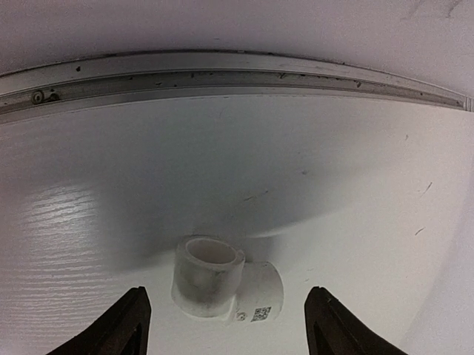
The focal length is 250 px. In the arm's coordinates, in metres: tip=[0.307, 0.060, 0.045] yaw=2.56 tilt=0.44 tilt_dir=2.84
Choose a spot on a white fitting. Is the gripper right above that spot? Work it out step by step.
White fitting: pixel (218, 288)
Going straight down, the gripper lands at: (219, 281)
Gap right in the image ≈ -0.001 m
Gap up in the image ≈ -0.004 m
Image right, in the arm's axes = (cos(yaw), sin(yaw)) = (cos(2.56), sin(2.56)) = (-0.836, 0.549)
Image up, in the arm's axes = (-sin(yaw), cos(yaw)) = (-0.549, -0.836)
Move = gap right × image right + gap up × image up = -0.001 × (-0.836, 0.549) + (-0.004) × (-0.549, -0.836) = (0.003, 0.003) m
Target = tip + move = (0.307, 0.060) + (0.003, 0.003) = (0.310, 0.063) m
Distance to move = √(0.003² + 0.003²) = 0.004 m
Lined up (within 0.02 m)? 0.004 < 0.02, so yes
